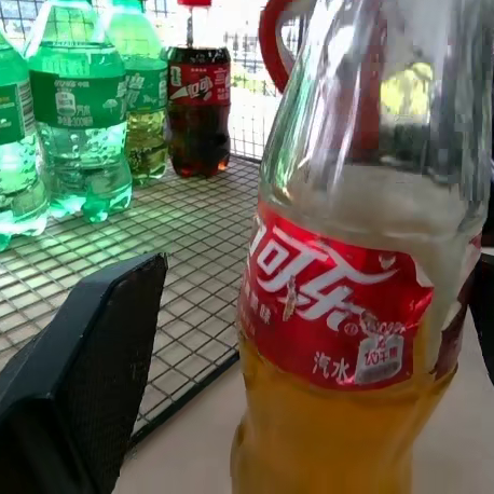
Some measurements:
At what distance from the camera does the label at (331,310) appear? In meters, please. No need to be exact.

About 0.08 m.

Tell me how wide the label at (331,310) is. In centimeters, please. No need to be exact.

About 4 cm.

